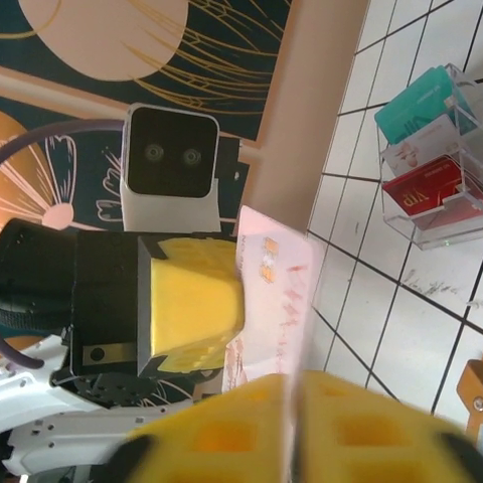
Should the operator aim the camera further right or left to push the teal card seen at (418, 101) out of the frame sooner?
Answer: left
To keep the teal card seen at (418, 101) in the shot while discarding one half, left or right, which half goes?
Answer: left
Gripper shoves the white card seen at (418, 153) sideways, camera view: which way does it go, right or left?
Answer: right
